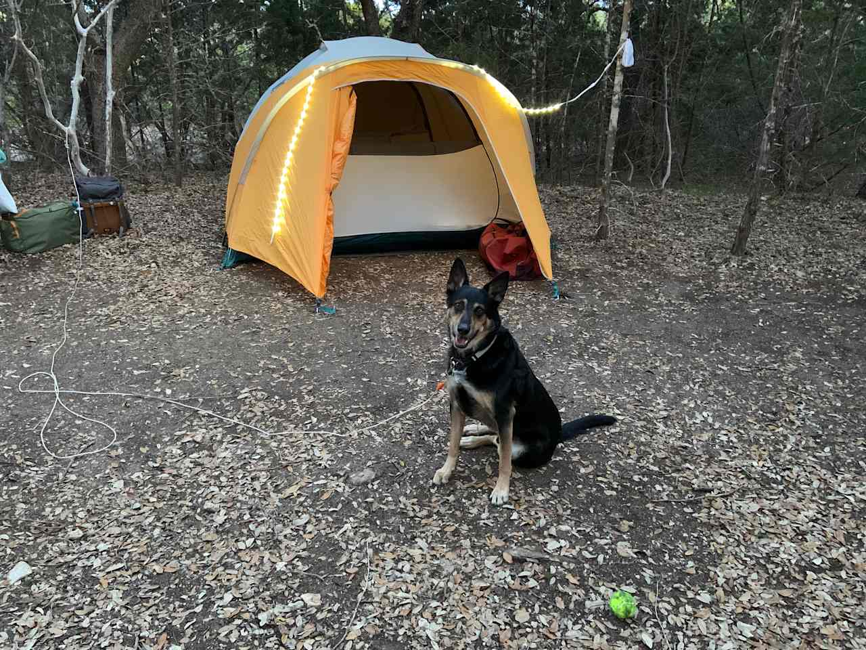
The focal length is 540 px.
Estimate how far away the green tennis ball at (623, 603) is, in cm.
259.4
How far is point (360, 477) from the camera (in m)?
3.496
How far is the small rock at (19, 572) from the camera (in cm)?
275.0
